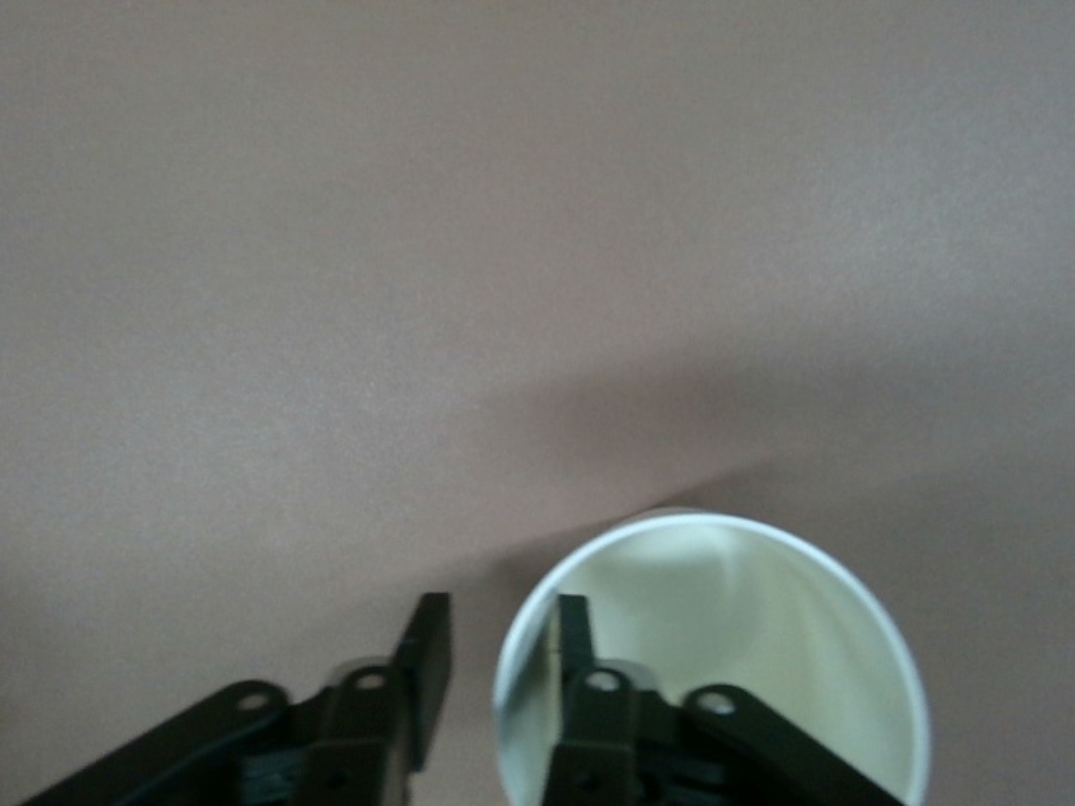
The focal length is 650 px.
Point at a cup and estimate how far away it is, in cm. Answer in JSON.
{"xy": [702, 596], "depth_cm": 18.6}
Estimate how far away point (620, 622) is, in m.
0.188
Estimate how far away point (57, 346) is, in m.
0.205
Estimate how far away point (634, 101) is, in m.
0.200
